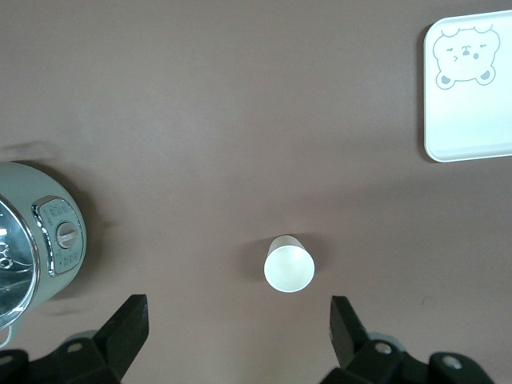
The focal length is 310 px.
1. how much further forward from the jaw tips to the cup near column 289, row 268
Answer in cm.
29.7 cm
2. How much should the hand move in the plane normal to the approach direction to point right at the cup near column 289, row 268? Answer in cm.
Right 5.6 cm; down 7.4 cm
